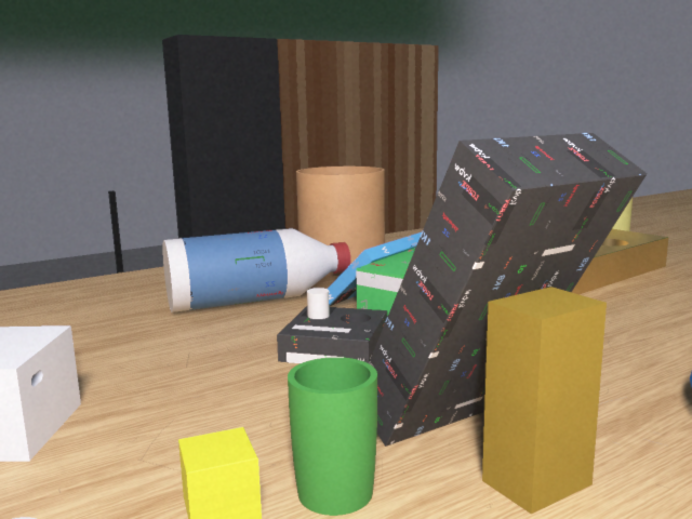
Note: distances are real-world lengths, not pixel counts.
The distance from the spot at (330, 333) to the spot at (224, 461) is 18.6cm.
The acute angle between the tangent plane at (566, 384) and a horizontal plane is 90°.
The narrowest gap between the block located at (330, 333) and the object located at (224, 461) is 14.7cm.
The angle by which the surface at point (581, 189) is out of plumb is 30°.
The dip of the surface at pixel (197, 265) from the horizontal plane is 64°.
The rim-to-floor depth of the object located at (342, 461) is 5.8cm.
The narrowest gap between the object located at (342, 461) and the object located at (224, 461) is 1.7cm.
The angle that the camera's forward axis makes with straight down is 77°.
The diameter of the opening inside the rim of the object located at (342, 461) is 3.4cm.
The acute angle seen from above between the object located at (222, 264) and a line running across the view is 21°.
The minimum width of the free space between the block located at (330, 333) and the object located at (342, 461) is 12.6cm.
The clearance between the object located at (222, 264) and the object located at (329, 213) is 3.7cm.
